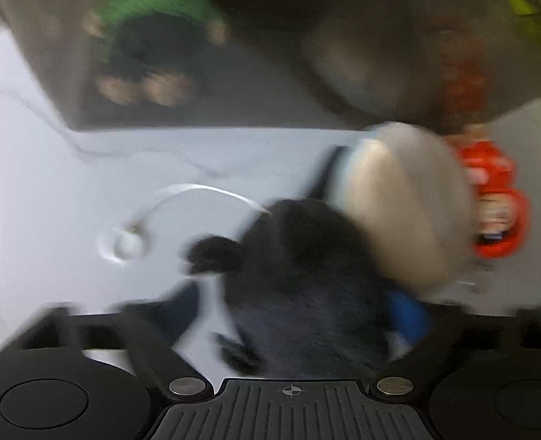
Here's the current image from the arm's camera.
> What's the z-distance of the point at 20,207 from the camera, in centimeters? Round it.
15 cm.
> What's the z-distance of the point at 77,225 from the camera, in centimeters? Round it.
16 cm.
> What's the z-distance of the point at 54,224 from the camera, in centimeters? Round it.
15 cm.
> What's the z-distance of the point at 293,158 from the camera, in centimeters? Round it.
19 cm.
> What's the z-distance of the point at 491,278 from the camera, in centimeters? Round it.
21 cm.
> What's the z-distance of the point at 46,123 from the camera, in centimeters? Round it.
16 cm.
